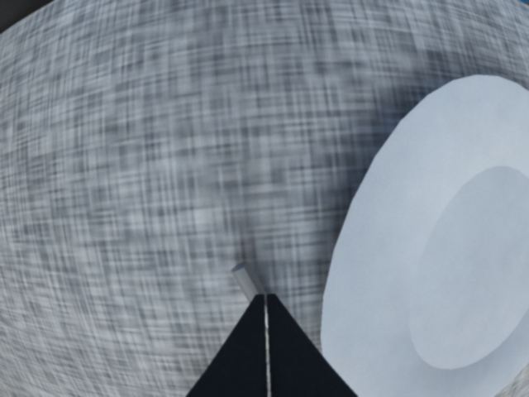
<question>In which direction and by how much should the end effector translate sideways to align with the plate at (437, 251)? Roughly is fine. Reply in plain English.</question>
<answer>The horizontal offset in the image from the tool tip to the plate is 3 inches right.</answer>
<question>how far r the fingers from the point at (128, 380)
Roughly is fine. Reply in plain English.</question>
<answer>Right now, the point at (128, 380) is 4 inches from the gripper tips.</answer>
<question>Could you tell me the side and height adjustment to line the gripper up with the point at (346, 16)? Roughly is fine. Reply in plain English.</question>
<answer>For the TCP to aim directly at the point at (346, 16), the required in-plane correction is 2 inches right and 5 inches up.</answer>
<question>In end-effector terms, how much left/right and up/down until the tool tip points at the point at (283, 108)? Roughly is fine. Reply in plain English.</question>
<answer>Depth aside, aligning with the point at (283, 108) needs a move of 0 inches right and 3 inches up.</answer>
